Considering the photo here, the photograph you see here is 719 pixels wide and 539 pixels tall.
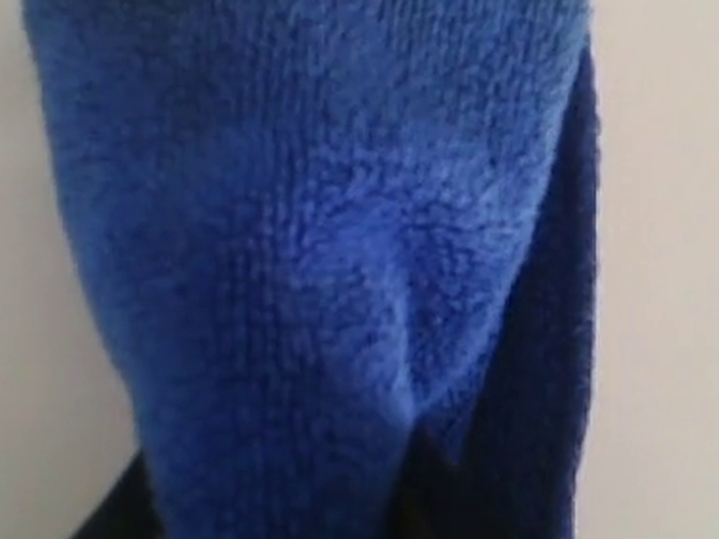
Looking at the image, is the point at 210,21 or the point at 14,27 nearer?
the point at 210,21

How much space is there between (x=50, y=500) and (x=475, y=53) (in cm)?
8.7

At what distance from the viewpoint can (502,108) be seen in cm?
11.2

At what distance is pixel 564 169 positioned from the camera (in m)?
0.154

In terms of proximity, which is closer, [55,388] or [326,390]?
[326,390]

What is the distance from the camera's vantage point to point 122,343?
0.096 metres

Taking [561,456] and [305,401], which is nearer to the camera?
[305,401]

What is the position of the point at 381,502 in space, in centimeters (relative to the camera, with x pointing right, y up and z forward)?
(0.2, -2.3, 9.3)

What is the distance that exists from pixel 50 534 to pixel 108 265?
58 millimetres

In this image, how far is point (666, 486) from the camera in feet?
0.530

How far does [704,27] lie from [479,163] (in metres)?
0.073

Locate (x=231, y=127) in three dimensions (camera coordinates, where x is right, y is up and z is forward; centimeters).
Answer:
(-1.3, 1.5, 9.7)

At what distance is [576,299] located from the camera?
0.511 ft

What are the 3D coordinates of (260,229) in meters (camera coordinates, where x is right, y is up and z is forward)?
(-0.010, 0.004, 0.095)

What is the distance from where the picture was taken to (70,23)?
0.332 ft

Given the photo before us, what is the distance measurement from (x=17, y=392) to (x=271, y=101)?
0.064m

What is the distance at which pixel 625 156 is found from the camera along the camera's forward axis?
159 millimetres

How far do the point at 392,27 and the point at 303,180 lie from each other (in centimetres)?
2.2

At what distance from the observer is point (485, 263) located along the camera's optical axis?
0.366 ft

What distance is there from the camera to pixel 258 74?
9.8 centimetres
